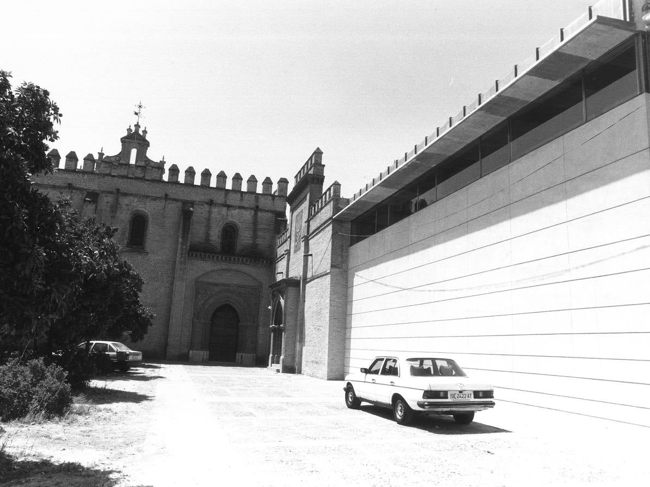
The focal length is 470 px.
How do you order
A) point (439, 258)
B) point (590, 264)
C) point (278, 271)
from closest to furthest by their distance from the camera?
point (590, 264) < point (439, 258) < point (278, 271)

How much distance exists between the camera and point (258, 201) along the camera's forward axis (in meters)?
36.2

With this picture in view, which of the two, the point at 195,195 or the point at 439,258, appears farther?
the point at 195,195

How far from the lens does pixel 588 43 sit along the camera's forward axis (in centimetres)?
971

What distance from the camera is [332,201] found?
23.4m

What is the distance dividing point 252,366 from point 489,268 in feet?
73.4

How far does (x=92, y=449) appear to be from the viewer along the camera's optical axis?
7.10 meters

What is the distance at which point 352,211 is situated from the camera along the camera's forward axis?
22.0m

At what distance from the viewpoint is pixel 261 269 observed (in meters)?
35.0

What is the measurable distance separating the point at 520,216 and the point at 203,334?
84.8 feet

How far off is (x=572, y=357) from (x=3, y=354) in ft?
41.5

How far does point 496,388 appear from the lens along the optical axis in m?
12.0

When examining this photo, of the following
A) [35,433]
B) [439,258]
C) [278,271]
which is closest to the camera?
[35,433]

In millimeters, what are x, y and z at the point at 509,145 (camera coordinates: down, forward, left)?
(-2664, 12690, -5044)

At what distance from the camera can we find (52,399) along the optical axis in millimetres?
9131

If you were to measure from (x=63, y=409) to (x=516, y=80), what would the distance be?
40.7 feet

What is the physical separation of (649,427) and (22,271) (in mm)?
9659

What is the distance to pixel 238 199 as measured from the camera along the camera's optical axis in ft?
117

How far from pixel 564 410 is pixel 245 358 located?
2591 cm

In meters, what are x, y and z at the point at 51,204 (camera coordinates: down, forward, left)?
(-0.50, 6.00, 3.52)

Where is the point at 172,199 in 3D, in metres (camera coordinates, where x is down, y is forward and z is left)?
(-3.24, 34.20, 11.19)

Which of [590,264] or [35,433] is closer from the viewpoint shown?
[35,433]
